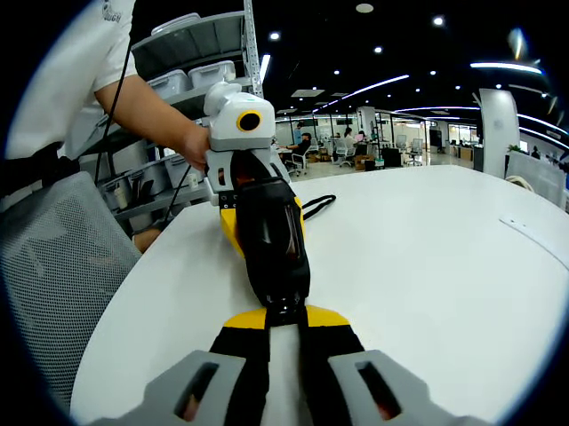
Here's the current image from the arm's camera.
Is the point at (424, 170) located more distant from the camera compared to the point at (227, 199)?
yep
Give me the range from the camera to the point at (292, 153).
The point at (292, 153) sits about 439 cm away.
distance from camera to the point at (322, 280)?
Depth: 15 cm.
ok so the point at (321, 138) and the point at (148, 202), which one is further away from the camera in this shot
Probably the point at (321, 138).
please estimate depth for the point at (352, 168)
Depth: 438 cm.
